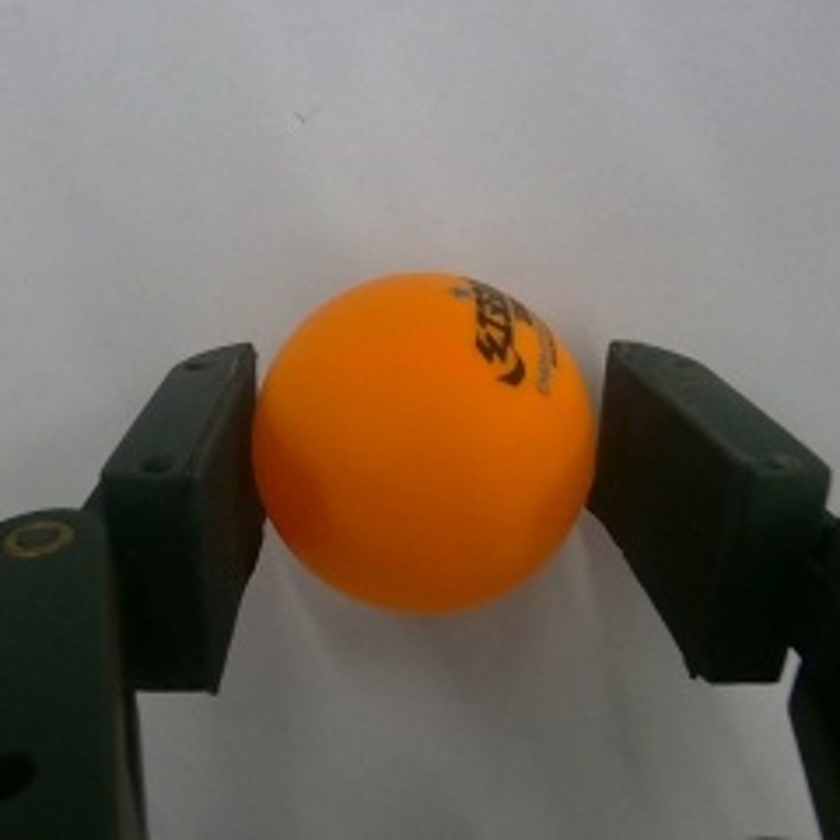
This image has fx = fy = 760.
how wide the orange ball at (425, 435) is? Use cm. 3.7
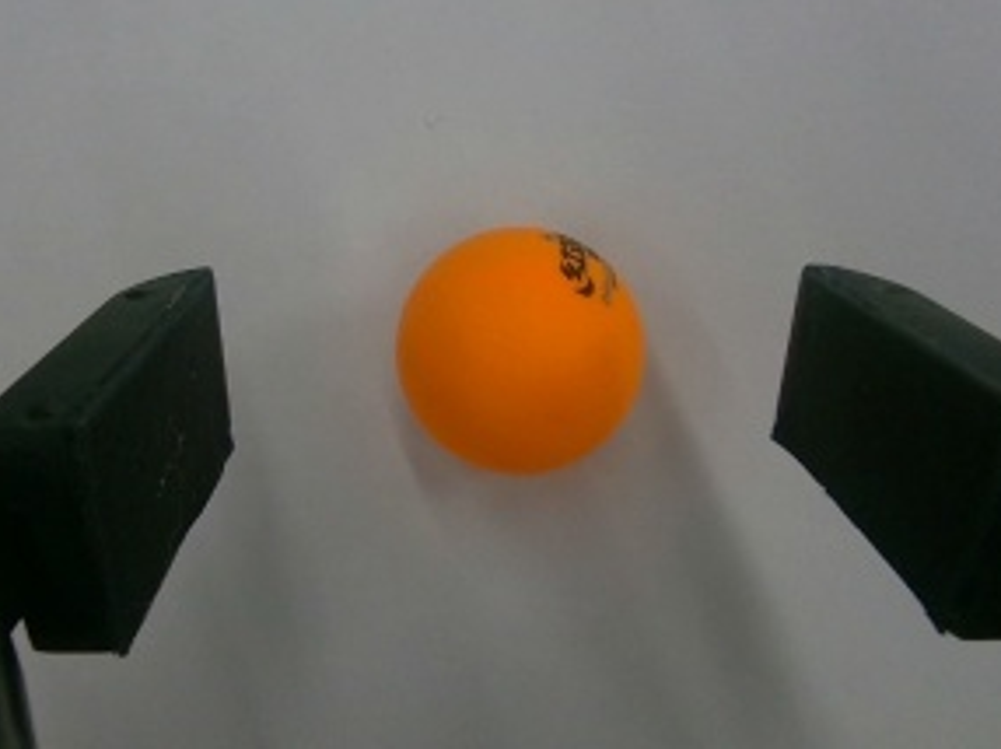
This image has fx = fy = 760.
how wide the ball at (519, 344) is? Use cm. 3.8
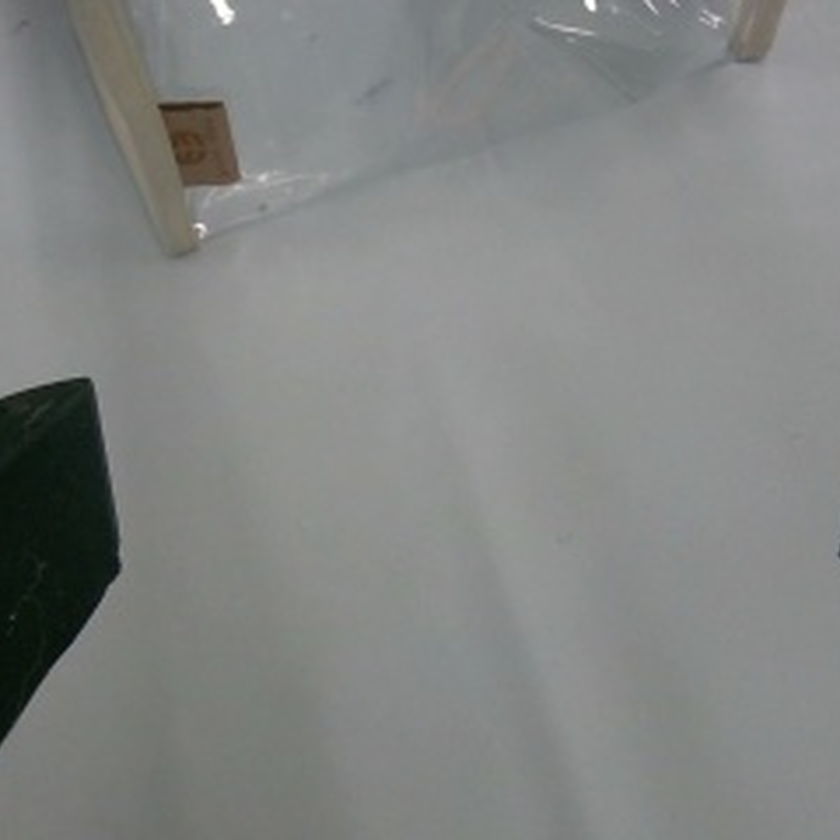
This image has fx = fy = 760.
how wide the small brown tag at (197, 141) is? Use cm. 1.7
